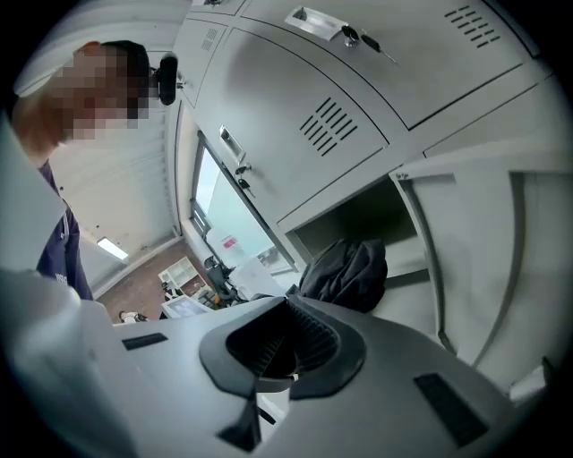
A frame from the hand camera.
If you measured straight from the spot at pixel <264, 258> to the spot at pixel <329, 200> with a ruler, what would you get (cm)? That's roughly 188cm.
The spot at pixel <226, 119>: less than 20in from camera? Yep
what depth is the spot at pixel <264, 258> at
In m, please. Close to 1.99m.
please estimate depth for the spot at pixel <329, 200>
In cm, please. About 21cm.
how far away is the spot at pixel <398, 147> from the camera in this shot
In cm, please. About 12cm from the camera.
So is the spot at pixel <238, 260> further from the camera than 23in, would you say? Yep
